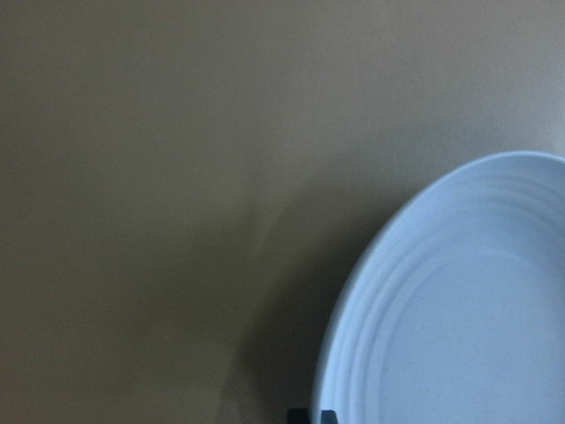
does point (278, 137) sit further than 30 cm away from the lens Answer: No
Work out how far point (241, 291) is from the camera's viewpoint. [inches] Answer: Maybe 6.8 in.
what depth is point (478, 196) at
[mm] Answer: The camera is 184 mm from point (478, 196).
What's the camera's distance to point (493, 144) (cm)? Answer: Point (493, 144) sits about 22.0 cm away.
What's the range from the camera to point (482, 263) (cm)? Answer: Maybe 19.8 cm.
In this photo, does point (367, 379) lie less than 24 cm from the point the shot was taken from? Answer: Yes
